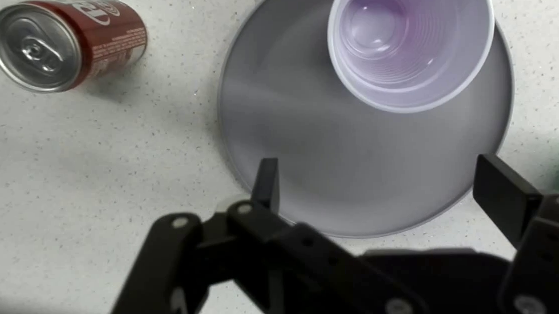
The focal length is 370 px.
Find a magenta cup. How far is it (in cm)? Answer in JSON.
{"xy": [410, 25], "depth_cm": 31.6}
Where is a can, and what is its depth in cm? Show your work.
Location: (61, 41)
Endpoints: (66, 0), (68, 89)
Size in pixels = sqrt((68 - 66)**2 + (89 - 0)**2) = 89 px
Physical size ~ 5.6 cm
Depth = focal length * physical size / size in pixels = 370 * 5.6 / 89 = 23.3 cm
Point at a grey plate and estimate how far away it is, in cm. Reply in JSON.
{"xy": [377, 165], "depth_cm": 36.2}
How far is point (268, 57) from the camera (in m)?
0.324
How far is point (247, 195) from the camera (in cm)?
37.3
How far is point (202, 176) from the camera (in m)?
0.367
